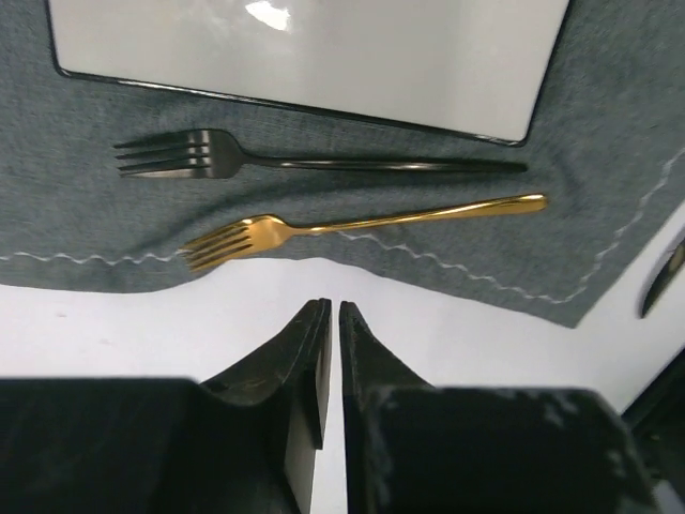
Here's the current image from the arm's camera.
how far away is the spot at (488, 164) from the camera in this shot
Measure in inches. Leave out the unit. 9.2
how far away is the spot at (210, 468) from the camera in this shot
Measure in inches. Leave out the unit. 1.5
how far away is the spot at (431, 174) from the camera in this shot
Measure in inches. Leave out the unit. 9.2
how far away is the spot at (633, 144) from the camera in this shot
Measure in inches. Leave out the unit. 9.0
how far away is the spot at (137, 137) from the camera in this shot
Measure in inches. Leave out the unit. 8.6
